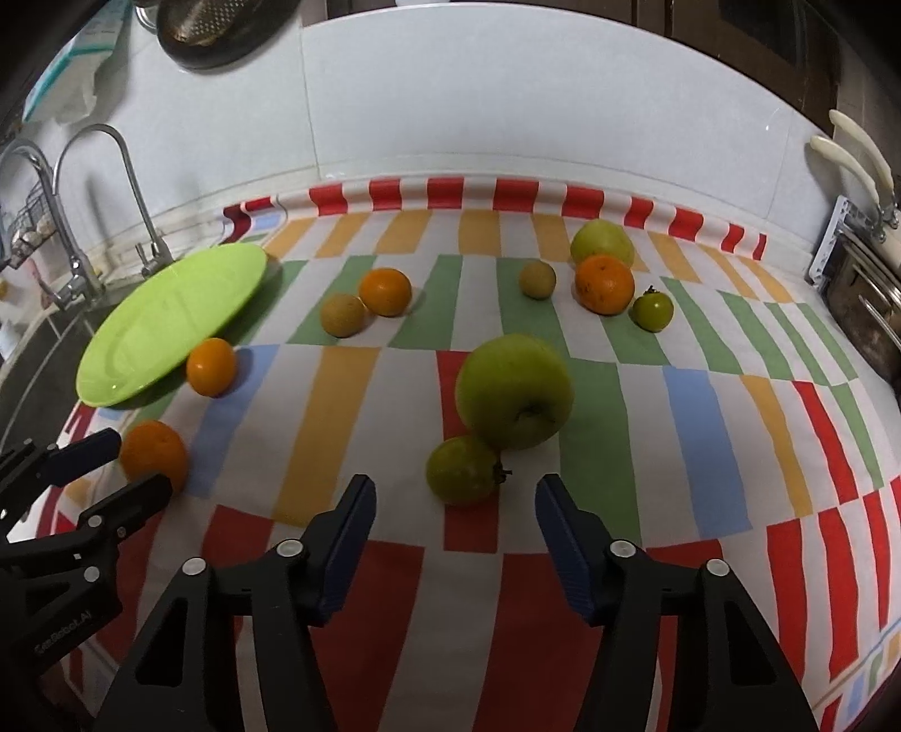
Q: Is the green apple at [514, 389] too broad to fit between fingers with a 10 cm opening?
A: no
Q: From where the camera sits, is the lime-green plate at [195, 295] closer or farther than the green apple at [514, 389]?
A: farther
Q: The striped cloth at [733, 436] is the target. Which way does the green apple at [514, 389] have to move in the image to reach it, right or left?
A: right
Q: Which side of the image would the green apple at [514, 389] move toward on its way to the lime-green plate at [195, 295], the left or the right?
A: left
Q: depth check: moving the lime-green plate at [195, 295] to the striped cloth at [733, 436], does it go closer to the camera or farther from it?
A: closer
